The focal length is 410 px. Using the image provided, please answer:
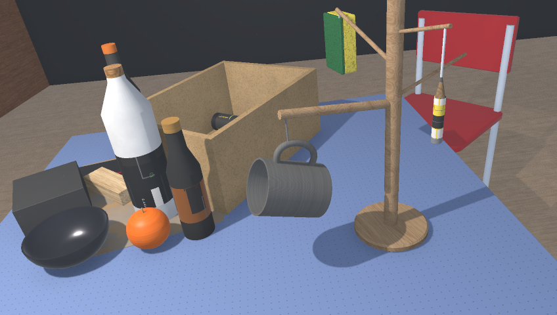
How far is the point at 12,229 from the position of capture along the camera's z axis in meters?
0.865

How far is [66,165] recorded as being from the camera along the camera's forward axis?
3.077 ft

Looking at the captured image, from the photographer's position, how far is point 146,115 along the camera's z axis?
732 mm

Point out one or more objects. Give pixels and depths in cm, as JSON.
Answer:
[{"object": "block", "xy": [108, 185], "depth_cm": 90.9}, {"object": "marker", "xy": [438, 114], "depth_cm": 52.0}, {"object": "bottle", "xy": [136, 143], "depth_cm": 73.3}]

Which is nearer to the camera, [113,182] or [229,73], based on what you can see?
[113,182]

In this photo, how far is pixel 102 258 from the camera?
2.467 ft

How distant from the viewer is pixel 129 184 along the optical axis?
77.8 centimetres

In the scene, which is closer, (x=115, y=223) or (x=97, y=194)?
(x=115, y=223)

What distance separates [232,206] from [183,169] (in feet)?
0.554

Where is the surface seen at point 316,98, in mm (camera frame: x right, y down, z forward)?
(96, -149, 1046)

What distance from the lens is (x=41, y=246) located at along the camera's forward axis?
763 millimetres

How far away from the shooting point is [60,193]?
834 mm

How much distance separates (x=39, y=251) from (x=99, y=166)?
32.9cm

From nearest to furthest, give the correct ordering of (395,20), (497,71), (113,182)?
1. (395,20)
2. (113,182)
3. (497,71)

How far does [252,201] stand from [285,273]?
0.462 feet

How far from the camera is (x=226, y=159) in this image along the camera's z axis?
787mm

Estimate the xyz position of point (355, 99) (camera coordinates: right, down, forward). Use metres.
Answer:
(0.235, -0.177, 1.256)

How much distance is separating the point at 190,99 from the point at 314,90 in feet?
1.064
